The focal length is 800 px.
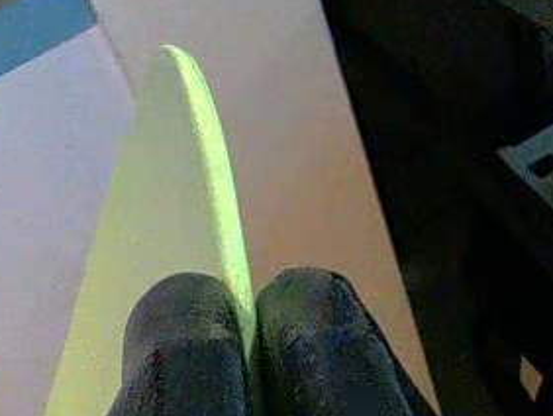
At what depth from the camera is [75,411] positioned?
24.7cm

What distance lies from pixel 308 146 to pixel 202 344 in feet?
1.090

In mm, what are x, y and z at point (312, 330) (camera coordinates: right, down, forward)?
(3, 13, 80)

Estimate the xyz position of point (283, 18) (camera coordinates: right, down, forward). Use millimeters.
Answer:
(2, -84, 359)

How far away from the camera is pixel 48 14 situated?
13.21 inches

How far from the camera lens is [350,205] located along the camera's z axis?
1.422 feet

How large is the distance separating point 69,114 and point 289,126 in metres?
0.106

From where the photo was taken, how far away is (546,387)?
93.2 centimetres

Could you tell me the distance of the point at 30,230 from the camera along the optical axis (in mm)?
397

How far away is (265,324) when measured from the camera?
3.53 inches

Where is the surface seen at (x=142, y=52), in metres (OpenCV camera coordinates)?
(-0.060, -0.069, 0.350)

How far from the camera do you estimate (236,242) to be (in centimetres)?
10.2

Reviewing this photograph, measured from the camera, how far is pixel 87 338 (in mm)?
242

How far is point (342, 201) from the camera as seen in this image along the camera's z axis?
0.431 meters
